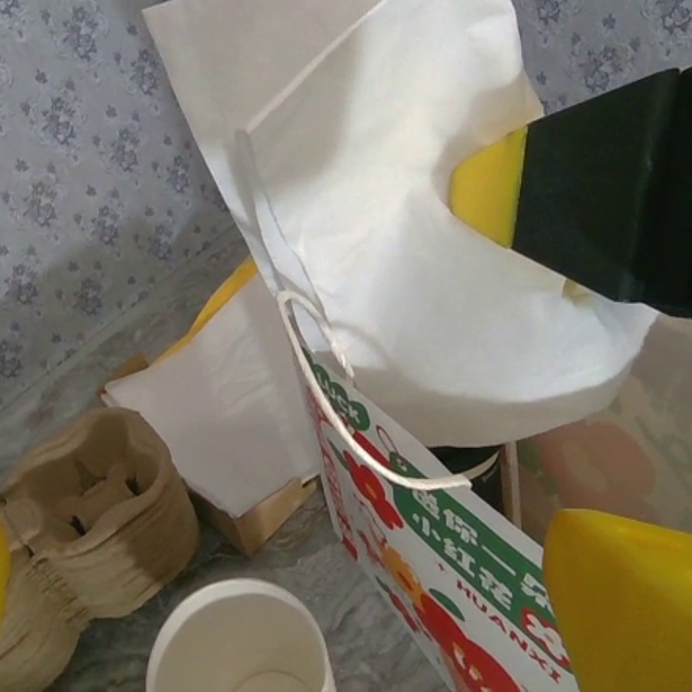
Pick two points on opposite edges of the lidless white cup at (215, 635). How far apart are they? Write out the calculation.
True size: about 8.2 cm
Endpoints: (158, 635), (321, 635)
Size in pixels = 321 - 158 = 163 px
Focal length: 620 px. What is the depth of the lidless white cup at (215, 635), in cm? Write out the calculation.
Distance from the camera = focal length * true size / size in pixels = 620 * 8.2 / 163 = 31.2 cm
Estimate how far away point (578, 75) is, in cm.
64.0
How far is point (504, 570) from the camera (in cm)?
23.1
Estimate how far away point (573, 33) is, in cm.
61.6
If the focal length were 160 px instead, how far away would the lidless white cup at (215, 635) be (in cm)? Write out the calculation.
Distance from the camera = focal length * true size / size in pixels = 160 * 8.2 / 163 = 8.0 cm
